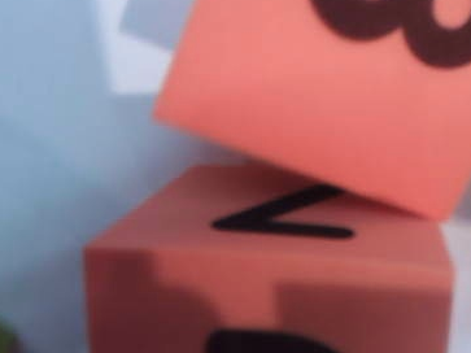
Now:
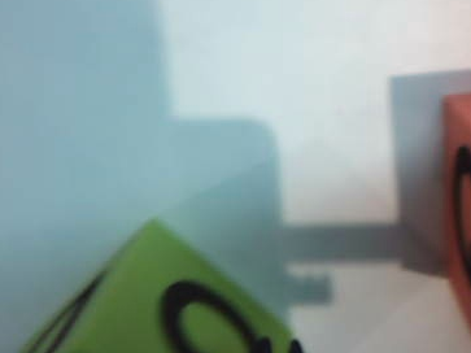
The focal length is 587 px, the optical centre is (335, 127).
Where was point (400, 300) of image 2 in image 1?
hidden
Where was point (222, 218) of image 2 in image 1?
out of view
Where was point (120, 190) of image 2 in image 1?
out of view
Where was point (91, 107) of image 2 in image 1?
out of view
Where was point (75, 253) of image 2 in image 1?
out of view
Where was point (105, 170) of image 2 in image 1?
out of view
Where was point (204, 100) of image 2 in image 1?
out of view
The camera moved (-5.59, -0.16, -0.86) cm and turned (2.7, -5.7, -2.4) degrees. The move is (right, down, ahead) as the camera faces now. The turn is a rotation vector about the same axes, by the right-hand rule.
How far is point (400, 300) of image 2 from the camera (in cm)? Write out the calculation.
Match in image 1: hidden, so can't triangulate
Estimated depth ≈ 16.1 cm
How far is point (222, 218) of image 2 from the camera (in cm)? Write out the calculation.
Match in image 1: out of view, so can't triangulate
Estimated depth ≈ 15.2 cm
